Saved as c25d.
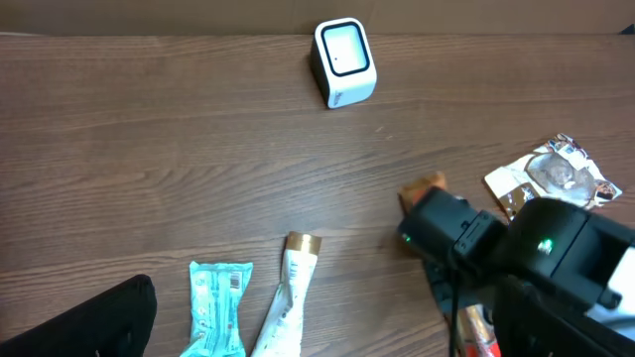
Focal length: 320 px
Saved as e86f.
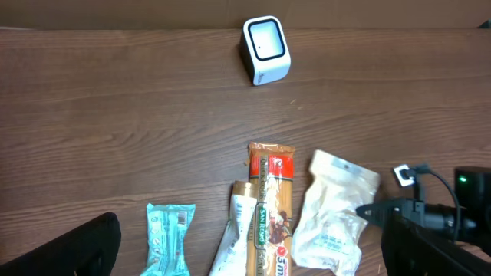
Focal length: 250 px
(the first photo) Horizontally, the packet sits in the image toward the right.
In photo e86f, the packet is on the left.
